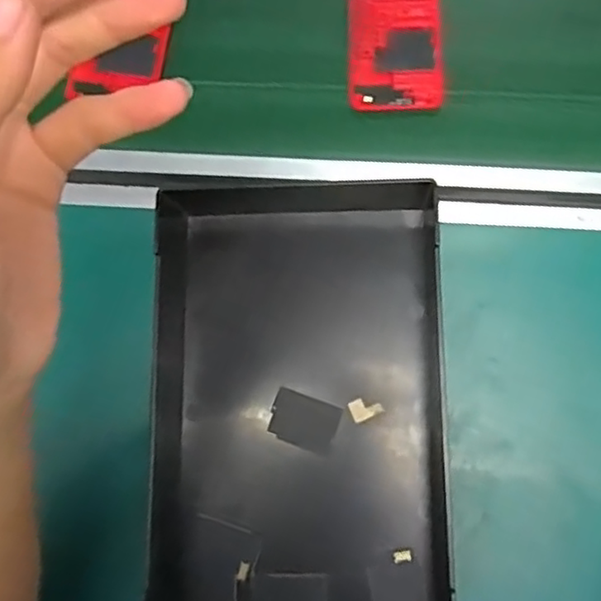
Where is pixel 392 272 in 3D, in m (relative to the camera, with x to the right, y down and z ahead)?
(0.058, -0.018, 0.408)

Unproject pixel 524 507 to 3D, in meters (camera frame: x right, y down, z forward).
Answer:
(0.134, 0.124, 0.392)

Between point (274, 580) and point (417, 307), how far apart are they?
179mm

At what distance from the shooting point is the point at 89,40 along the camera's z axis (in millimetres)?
215

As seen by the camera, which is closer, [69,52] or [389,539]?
[69,52]

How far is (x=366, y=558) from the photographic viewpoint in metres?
0.385

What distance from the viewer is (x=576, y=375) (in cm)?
39.8

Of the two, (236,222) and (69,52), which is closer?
(69,52)

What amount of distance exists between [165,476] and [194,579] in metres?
0.060

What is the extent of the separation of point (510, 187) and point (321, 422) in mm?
192

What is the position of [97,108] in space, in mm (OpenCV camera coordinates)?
(-68, -65, 223)

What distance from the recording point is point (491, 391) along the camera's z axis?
0.400 metres

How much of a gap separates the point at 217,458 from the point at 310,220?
0.512 ft

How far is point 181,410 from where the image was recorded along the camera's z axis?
1.341ft

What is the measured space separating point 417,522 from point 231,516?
0.358 feet

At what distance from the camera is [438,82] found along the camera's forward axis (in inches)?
16.82

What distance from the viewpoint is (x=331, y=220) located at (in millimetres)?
410

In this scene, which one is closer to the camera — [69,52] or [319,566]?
[69,52]

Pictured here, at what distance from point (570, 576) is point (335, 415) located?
0.166 meters

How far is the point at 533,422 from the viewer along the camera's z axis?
15.54 inches

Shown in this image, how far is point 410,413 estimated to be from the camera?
0.397 metres
